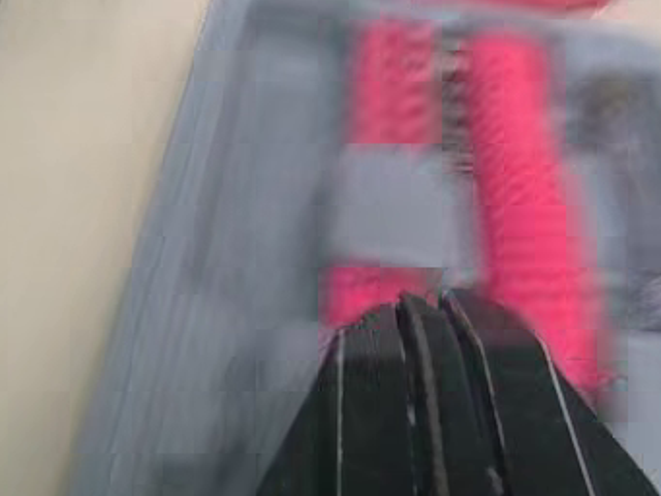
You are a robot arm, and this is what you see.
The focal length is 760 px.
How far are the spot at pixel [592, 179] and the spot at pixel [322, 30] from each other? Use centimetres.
About 7.7 cm.
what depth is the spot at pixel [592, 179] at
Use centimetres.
About 16.9 cm.
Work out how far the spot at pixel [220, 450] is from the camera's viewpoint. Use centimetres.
About 12.0 cm.
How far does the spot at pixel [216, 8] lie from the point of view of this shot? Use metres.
About 0.194 m.
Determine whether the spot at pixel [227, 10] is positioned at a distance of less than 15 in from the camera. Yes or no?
Yes.
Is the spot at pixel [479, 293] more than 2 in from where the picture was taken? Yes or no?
Yes.
